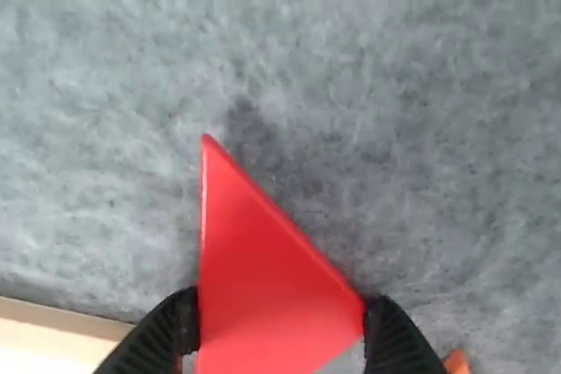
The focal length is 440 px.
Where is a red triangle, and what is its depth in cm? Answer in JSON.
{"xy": [280, 314], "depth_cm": 11.6}
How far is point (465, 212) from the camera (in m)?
0.113
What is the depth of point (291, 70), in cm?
10.1
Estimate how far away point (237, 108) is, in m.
0.104
